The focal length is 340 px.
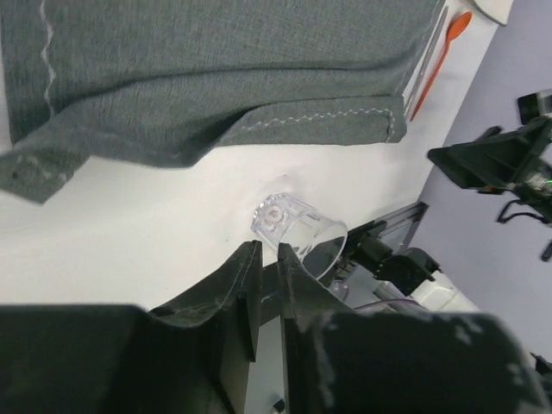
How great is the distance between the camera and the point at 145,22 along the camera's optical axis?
0.717 feet

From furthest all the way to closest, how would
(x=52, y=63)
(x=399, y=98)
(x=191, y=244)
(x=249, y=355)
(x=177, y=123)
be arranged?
(x=399, y=98) > (x=191, y=244) > (x=177, y=123) > (x=52, y=63) > (x=249, y=355)

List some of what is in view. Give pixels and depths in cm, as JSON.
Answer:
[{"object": "cup", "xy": [297, 228], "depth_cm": 40.1}, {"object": "orange spoon", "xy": [444, 47], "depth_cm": 54.0}, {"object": "grey utensil", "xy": [427, 60], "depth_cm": 52.0}]

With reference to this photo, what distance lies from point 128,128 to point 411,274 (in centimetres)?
51.8

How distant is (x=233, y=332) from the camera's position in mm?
61

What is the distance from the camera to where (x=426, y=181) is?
0.855 m

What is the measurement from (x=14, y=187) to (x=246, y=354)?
0.204 meters

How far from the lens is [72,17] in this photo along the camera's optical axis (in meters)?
0.191

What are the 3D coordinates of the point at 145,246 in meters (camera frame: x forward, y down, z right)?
(0.311, 0.033, -0.124)

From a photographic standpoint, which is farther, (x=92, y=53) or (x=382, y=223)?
(x=382, y=223)

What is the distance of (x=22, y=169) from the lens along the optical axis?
0.206 meters

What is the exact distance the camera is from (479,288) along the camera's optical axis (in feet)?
2.666

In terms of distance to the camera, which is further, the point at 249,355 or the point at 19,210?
the point at 19,210

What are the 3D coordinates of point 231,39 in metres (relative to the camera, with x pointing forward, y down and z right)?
(0.268, -0.136, -0.038)

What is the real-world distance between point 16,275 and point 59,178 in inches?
3.35

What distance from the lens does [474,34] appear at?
0.594 metres

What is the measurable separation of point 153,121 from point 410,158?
0.547 metres

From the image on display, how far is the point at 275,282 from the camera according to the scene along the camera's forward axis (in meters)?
0.095
